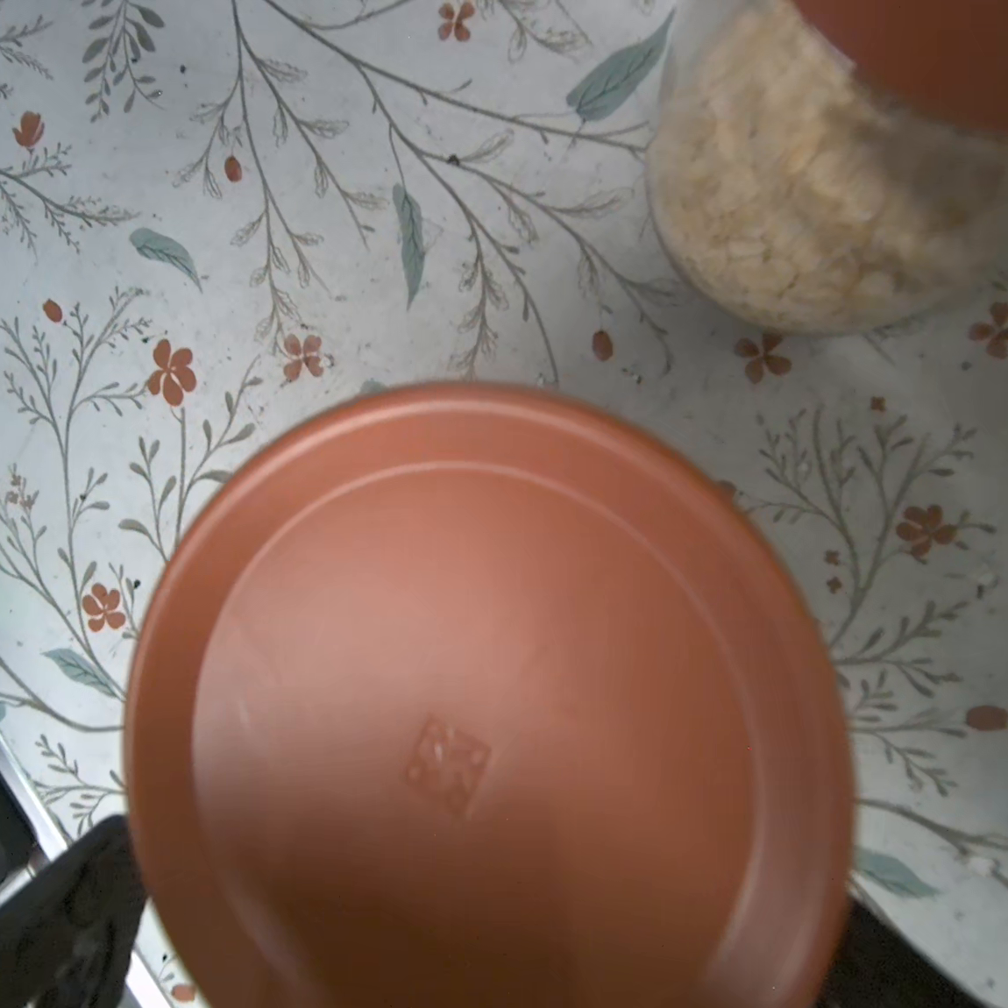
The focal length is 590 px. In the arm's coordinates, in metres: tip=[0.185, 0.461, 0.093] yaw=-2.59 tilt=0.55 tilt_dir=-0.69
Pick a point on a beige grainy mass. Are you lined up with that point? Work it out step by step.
Beige grainy mass: pixel (835, 209)
Where the gripper would land: (493, 720)
Error right in the picture ≈ 0.070 m
Error up in the picture ≈ 0.106 m
Picture right, in the arm's axes = (cos(yaw), sin(yaw)) = (cos(-2.59), sin(-2.59)) = (-0.852, -0.524)
Picture up, in the arm's axes = (-sin(yaw), cos(yaw)) = (0.524, -0.852)
Move = error right × picture right + error up × picture up = 0.070 × (-0.852, -0.524) + 0.106 × (0.524, -0.852) = (-0.004, -0.127) m
Goal = tip + move = (0.185, 0.461) + (-0.004, -0.127) = (0.181, 0.334) m
Length of the move = √((-0.004)² + (-0.127)²) = 0.127 m
Lined up (within 0.02 m)? 0.127 ≥ 0.02, so no
